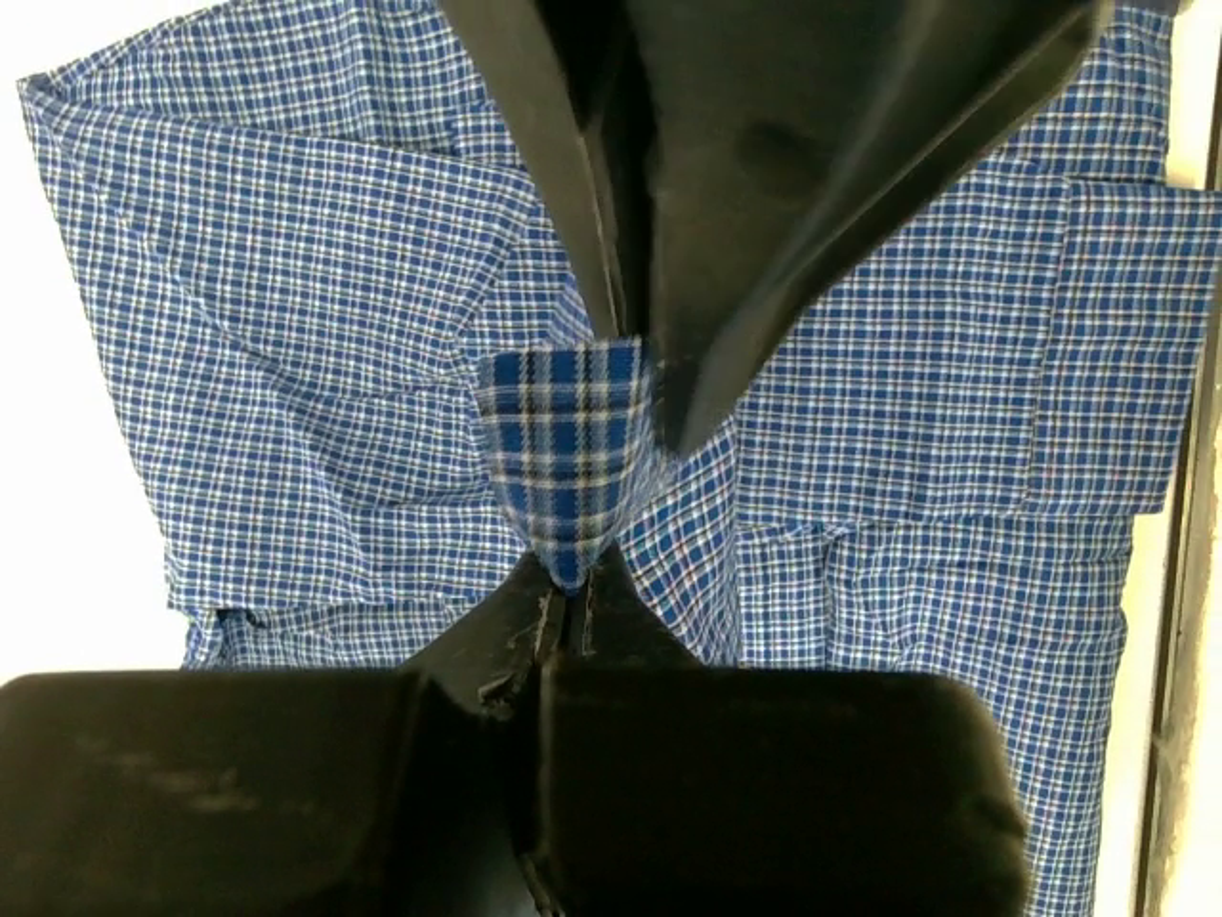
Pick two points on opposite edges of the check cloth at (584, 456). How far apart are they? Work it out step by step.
Physical size ≈ 41.0 cm
Opposite edges: (132, 451), (1173, 463)
Size in the image = √((1173 − 132)² + (463 − 451)²) = 1041 px
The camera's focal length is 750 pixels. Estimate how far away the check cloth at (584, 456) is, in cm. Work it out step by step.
Depth = focal length × physical size / size in the image = 750 × 41.0 / 1041 = 29.5 cm
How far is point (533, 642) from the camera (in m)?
0.089
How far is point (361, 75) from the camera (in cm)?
28.0
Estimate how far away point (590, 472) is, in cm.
10.3
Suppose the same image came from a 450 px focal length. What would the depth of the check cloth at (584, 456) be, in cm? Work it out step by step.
Depth = focal length × physical size / size in the image = 450 × 41.0 / 1041 = 17.7 cm
